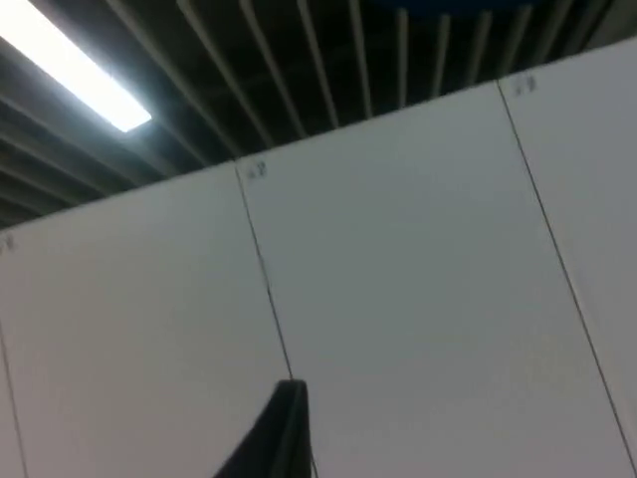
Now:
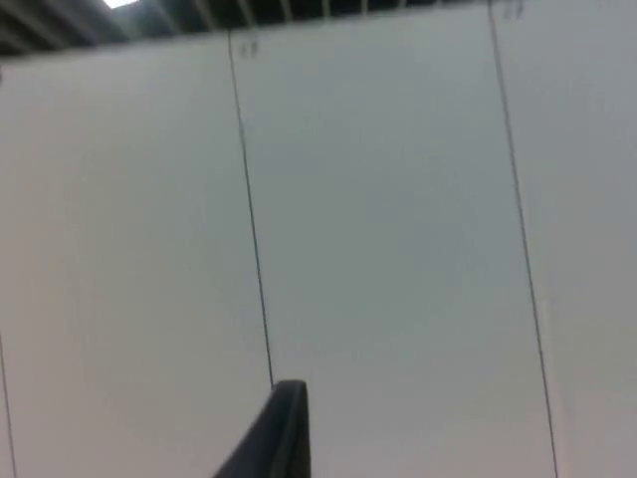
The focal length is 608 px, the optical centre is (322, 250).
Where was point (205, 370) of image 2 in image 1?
out of view
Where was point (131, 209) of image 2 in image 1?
[156, 370]
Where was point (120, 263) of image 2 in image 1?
[150, 431]
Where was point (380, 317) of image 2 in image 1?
[443, 455]
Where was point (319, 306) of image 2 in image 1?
[372, 451]
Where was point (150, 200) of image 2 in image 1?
[175, 358]
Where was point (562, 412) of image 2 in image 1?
out of view
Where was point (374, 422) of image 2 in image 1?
out of view
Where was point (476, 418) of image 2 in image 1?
out of view
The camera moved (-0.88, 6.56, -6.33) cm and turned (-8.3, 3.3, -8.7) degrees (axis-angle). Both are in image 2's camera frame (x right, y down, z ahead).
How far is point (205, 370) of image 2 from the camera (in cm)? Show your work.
Match in image 1: out of view, so can't triangulate
Depth by eye ≈ 91.5 cm
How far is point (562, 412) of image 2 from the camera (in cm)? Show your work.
Match in image 1: out of view, so can't triangulate
Depth by eye ≈ 87.4 cm
